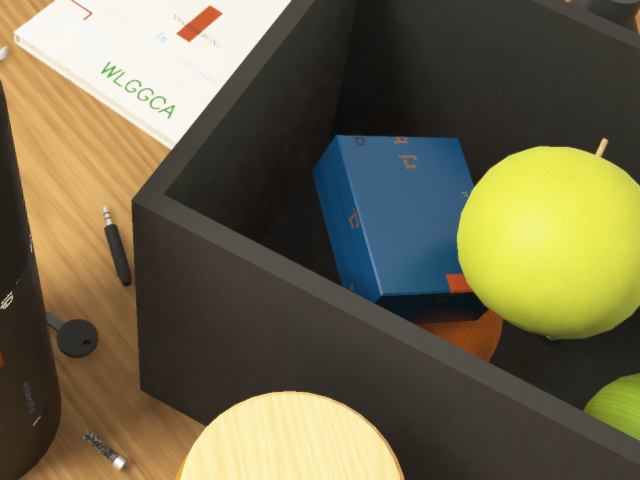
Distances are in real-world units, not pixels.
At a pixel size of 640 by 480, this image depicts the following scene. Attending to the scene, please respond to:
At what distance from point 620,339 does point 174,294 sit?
0.890ft

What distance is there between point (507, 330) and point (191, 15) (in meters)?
0.279

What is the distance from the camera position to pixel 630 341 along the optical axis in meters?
0.620

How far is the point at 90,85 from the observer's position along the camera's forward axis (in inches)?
26.42

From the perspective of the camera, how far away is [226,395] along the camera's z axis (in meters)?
0.526

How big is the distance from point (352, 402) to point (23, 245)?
0.149m

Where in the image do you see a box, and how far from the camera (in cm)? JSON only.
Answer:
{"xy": [399, 223], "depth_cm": 49.5}

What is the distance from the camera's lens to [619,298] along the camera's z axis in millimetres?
436

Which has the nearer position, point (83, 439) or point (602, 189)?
point (602, 189)

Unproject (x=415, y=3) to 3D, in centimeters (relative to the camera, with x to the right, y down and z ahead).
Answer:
(4.7, -11.6, 55.3)

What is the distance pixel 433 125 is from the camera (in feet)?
2.011

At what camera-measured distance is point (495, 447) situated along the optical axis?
0.437 meters

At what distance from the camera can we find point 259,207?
586mm

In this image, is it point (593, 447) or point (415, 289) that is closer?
point (593, 447)

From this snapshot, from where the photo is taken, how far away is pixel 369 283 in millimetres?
482

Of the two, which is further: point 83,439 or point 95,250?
point 95,250

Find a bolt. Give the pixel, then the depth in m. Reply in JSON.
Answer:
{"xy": [107, 452], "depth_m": 0.548}

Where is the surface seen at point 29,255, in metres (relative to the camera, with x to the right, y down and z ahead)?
(-0.112, 0.006, 0.434)

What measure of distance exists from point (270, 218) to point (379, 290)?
15.9cm
